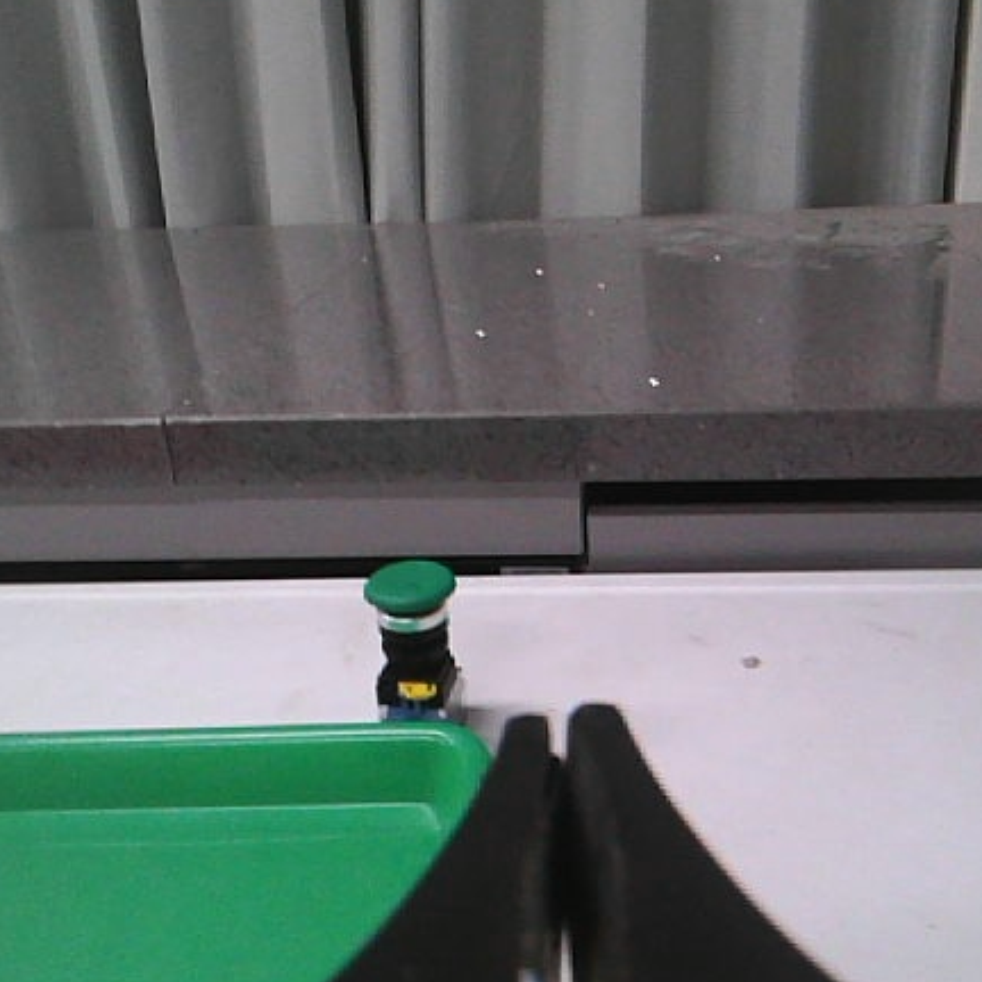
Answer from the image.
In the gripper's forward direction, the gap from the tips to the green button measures 31.8 cm.
